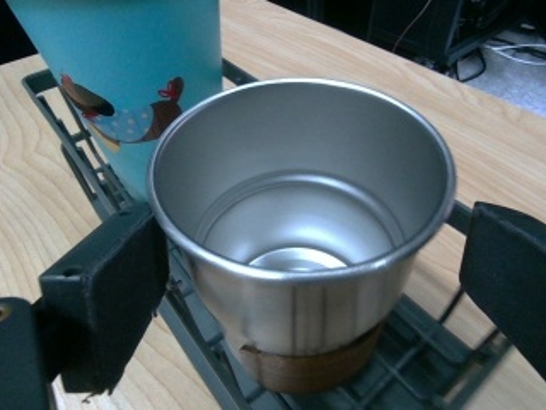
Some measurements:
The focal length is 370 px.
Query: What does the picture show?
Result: An empty metal cup sits between two black gripper fingers, next to a teal cup with a dog design.
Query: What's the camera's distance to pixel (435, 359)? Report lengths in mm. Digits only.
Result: 150
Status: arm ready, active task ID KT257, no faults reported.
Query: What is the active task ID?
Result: KT257
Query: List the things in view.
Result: Metal cup, teal cup, dark rack, wooden table, gripper fingers, cables
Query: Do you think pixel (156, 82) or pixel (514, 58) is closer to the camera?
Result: pixel (156, 82)
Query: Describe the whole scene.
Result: A shiny metal cup with a brown band near its base stands in a dark rack on a light wooden table. A teal cup decorated with a dog is beside it, and black gripper fingers are on either side of the metal cup. Dark equipment and some cables are visible in the background.
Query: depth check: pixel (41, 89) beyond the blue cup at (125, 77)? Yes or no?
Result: Yes
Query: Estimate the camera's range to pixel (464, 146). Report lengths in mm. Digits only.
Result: 296
